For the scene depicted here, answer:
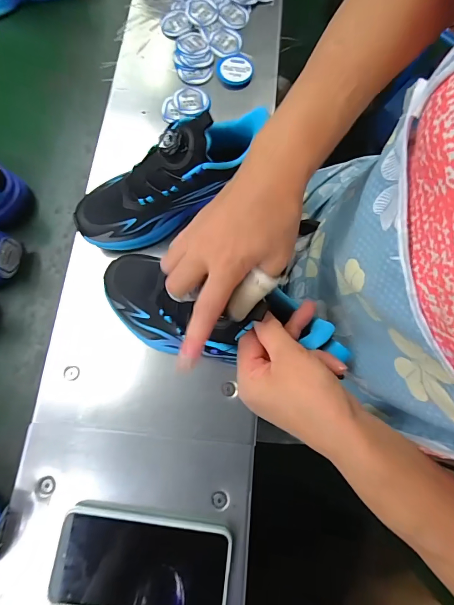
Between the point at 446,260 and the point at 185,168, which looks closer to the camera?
the point at 446,260

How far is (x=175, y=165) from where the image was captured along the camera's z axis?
318 millimetres

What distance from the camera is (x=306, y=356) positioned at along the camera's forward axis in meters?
0.241

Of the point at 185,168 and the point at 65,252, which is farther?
the point at 65,252

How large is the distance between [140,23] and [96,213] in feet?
1.152

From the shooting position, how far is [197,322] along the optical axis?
0.241 metres

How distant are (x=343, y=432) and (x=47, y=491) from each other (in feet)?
1.005

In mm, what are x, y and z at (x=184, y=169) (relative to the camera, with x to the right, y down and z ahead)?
(-41, -135, 318)

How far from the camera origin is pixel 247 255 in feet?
0.770

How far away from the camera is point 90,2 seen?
53.4cm

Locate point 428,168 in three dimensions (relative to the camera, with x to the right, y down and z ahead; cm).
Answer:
(10.2, -7.0, 16.5)

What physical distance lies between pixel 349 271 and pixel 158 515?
298 mm

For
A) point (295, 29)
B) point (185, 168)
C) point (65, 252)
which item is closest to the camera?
point (185, 168)

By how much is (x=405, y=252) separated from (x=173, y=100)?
0.402 meters

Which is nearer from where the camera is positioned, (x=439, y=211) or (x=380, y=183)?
(x=439, y=211)

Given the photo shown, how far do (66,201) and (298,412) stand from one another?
0.389 m

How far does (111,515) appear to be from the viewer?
0.349 metres

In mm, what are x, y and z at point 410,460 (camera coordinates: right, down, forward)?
(115, 95, 226)

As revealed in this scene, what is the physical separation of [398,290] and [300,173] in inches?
3.89

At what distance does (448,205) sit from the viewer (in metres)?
0.157

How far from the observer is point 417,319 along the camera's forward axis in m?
0.192

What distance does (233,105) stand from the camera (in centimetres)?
46.2

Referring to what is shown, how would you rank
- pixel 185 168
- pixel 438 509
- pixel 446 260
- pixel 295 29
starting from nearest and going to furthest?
1. pixel 446 260
2. pixel 438 509
3. pixel 185 168
4. pixel 295 29
